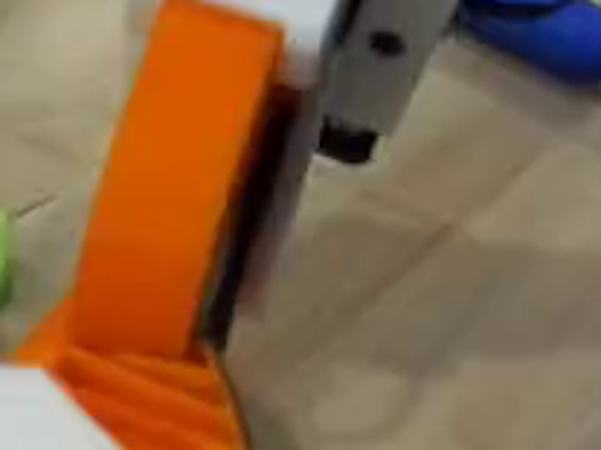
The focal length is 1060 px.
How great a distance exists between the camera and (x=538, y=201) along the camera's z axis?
20.92 inches

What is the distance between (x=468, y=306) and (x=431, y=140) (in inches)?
5.19

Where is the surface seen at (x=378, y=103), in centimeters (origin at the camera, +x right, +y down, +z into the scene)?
(1.7, -2.7, 23.9)

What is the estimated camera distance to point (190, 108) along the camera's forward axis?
15.3 cm

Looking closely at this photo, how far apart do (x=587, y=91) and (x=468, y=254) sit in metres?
0.20

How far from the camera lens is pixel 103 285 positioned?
0.15 meters

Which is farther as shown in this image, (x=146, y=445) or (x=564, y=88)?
(x=564, y=88)

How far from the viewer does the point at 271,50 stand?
0.16 m

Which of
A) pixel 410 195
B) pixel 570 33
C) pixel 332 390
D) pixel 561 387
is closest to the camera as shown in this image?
pixel 332 390

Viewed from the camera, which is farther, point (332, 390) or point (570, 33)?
point (570, 33)

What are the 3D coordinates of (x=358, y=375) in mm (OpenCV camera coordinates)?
(22, 58, 405)

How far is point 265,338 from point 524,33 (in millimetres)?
308

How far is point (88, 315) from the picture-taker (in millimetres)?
156

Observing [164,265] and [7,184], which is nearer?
[164,265]

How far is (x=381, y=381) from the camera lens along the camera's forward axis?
40.6cm

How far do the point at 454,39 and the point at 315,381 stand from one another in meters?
0.33

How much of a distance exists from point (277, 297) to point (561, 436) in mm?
122

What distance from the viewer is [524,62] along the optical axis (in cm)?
65.6

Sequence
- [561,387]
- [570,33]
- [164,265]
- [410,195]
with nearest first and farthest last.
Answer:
1. [164,265]
2. [561,387]
3. [410,195]
4. [570,33]

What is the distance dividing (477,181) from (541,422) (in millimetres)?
162

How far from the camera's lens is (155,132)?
5.99 inches

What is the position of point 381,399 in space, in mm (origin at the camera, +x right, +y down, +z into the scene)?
(30, 65, 398)

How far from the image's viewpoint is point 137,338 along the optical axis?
0.522 ft
